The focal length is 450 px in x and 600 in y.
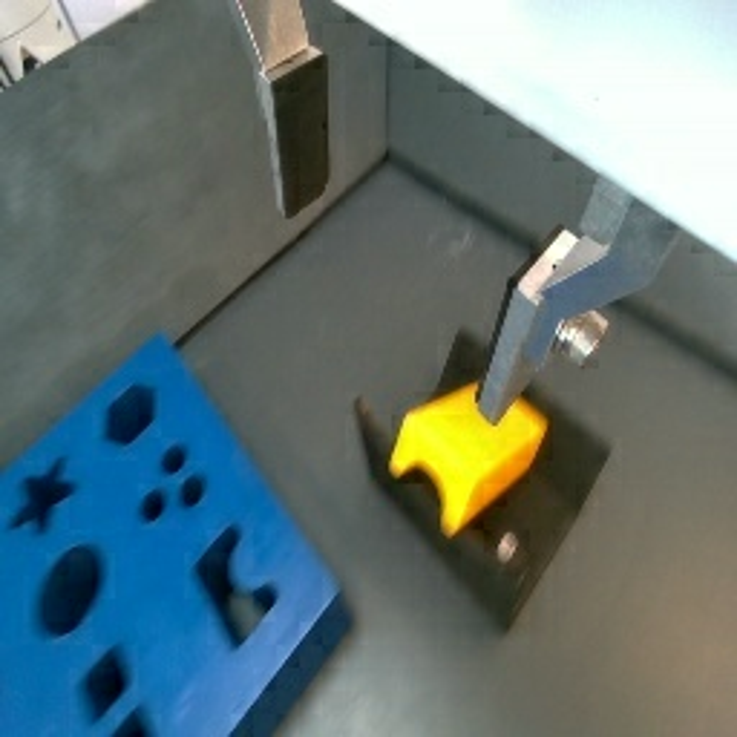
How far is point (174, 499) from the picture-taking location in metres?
0.294

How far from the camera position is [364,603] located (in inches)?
11.61

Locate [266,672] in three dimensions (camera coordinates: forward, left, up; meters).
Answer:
(0.237, 0.050, -0.119)

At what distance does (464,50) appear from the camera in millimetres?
80

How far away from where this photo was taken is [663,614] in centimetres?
26.5

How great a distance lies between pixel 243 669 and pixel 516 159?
38.3cm

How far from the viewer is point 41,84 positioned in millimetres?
380

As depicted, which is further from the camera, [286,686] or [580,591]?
[580,591]

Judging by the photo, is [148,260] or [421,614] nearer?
[421,614]

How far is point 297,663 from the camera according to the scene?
25.1cm

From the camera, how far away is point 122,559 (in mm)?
280

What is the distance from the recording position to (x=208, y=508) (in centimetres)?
28.8

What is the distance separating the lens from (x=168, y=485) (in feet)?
0.985

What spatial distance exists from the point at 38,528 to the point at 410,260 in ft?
1.109

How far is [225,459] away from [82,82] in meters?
0.295

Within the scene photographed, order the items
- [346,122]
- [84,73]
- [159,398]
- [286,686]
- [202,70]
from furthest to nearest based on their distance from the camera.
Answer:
[346,122] > [202,70] > [84,73] > [159,398] > [286,686]

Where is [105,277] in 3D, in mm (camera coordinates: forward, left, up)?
(398, 227, 63)

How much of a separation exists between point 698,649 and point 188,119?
49.4cm

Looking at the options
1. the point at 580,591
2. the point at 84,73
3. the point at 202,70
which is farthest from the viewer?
the point at 202,70

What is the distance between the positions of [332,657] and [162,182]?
342mm

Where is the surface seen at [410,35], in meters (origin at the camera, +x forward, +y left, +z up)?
(0.087, -0.010, 0.049)

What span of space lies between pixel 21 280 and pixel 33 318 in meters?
0.025
